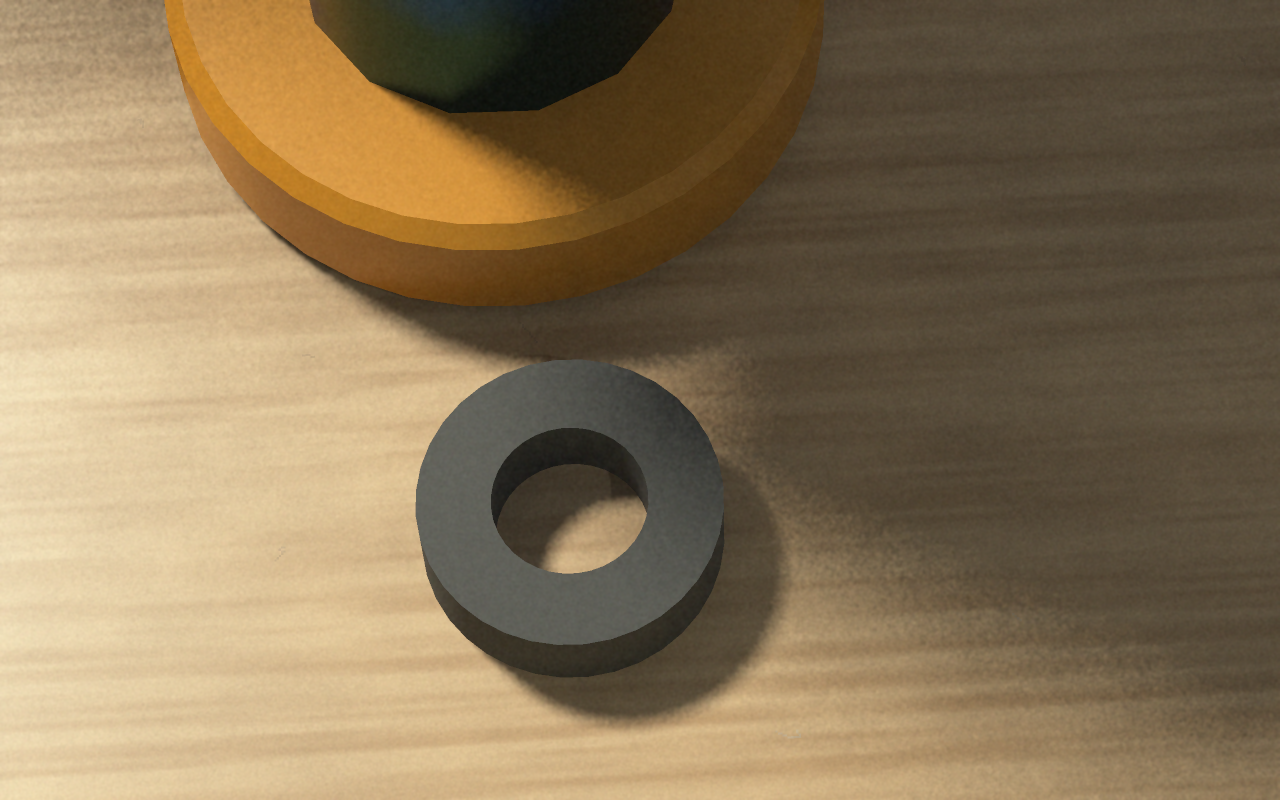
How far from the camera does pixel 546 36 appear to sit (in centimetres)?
83.4

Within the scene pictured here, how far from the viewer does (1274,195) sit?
0.887 m

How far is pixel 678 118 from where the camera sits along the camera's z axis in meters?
0.859

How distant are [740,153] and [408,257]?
0.237 feet

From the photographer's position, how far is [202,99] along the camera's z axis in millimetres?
867

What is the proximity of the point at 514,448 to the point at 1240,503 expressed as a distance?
0.494ft

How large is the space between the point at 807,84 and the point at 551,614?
0.134 meters

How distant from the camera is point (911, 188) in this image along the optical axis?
2.920ft

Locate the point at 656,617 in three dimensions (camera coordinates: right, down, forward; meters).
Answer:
(0.003, 0.044, 0.831)

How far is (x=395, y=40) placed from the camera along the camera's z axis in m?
0.841

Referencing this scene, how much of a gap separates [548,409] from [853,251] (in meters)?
0.080

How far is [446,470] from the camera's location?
845 millimetres

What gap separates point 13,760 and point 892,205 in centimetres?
21.9

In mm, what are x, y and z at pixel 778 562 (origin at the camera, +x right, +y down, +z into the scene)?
(29, 33, 856)

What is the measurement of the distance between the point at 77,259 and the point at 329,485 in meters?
0.077

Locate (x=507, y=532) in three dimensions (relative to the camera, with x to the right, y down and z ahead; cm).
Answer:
(-2.7, 2.7, 86.0)

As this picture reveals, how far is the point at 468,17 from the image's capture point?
824 millimetres

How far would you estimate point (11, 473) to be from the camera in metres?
0.868
